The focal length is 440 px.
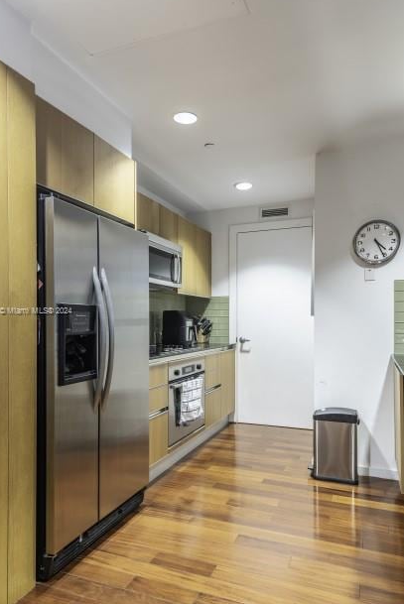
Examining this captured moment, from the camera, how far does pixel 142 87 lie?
2.55 m

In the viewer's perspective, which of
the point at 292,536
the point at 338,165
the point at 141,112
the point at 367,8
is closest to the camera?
the point at 367,8

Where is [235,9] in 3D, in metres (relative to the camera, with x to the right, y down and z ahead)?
(0.15, -1.27, 1.92)

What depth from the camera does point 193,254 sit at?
15.3 ft

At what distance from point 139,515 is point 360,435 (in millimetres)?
1798

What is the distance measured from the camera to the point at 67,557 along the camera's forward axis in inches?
79.3

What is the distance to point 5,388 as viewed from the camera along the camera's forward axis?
170cm

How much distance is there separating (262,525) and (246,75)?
99.5 inches

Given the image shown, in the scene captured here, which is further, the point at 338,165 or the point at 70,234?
the point at 338,165

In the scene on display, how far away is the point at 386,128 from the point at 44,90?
2311 mm

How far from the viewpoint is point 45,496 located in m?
1.89

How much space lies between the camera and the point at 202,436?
4.16m

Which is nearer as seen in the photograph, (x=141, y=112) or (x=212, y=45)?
(x=212, y=45)

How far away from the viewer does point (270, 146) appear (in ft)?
11.2

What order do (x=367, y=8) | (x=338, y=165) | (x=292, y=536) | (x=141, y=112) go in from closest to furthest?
(x=367, y=8) → (x=292, y=536) → (x=141, y=112) → (x=338, y=165)

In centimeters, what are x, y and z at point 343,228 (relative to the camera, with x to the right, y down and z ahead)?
(112, -58, 348)

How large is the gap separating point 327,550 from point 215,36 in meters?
2.59

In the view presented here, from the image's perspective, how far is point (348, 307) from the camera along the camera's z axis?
3.45 metres

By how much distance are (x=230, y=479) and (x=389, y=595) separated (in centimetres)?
148

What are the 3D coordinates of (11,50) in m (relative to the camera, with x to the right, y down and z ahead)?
(-0.84, -1.11, 1.93)

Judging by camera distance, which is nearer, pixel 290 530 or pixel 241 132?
pixel 290 530

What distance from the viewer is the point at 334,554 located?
2147 millimetres

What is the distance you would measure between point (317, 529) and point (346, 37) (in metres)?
2.55
